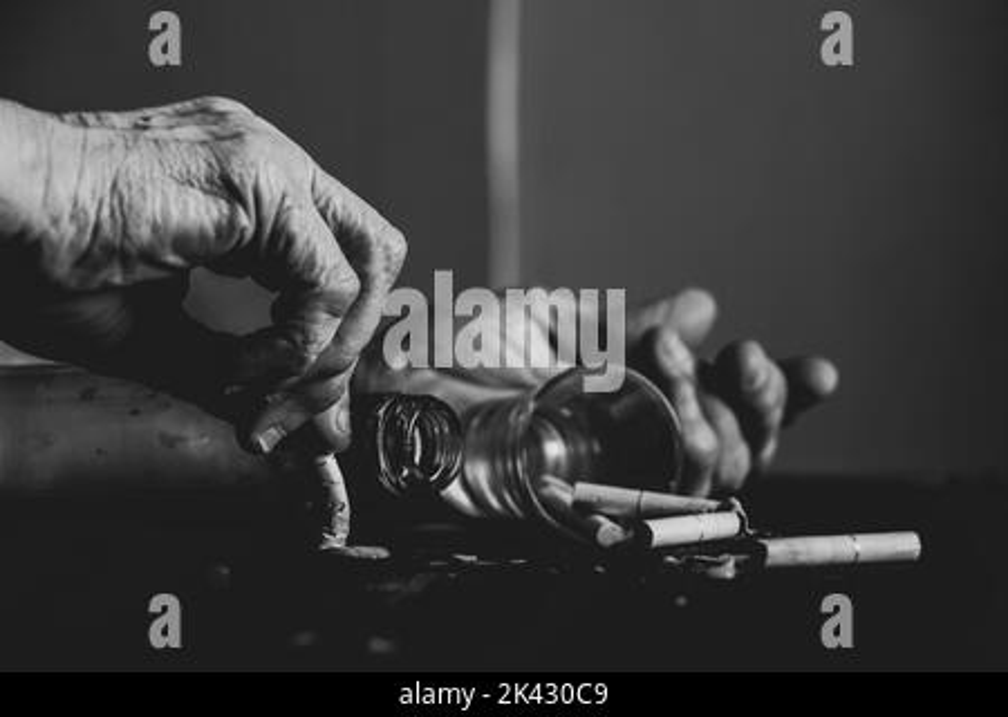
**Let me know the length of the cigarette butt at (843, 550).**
45 mm

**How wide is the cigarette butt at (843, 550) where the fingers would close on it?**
8 mm

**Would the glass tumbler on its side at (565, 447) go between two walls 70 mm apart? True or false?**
true

